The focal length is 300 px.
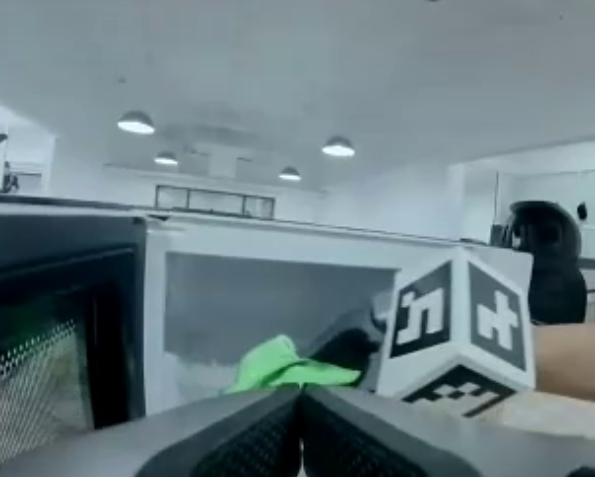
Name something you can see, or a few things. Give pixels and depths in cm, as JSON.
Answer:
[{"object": "cloth", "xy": [288, 365], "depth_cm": 24.6}, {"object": "marker cube", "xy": [460, 330], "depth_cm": 12.3}]

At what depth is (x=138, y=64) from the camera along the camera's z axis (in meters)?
3.402

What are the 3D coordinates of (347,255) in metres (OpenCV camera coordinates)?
(0.048, 0.016, 0.281)

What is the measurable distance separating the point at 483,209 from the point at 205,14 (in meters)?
4.969

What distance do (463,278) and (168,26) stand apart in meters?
4.038

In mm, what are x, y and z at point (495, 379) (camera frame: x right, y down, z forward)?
(98, 70, 124)

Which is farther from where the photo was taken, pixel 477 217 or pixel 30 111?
pixel 477 217

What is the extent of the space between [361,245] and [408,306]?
11.9cm

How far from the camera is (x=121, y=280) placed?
0.184 meters

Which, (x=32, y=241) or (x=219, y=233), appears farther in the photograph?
(x=219, y=233)

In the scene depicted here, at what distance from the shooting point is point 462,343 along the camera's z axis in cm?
11.9

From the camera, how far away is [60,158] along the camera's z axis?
13.503 ft

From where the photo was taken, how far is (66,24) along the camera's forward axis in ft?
7.774

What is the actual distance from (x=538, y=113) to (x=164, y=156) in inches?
243.72

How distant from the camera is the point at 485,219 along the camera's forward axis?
4.577 meters

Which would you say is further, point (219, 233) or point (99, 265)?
point (219, 233)

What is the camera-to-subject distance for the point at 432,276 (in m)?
0.161

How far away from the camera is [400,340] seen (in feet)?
0.519
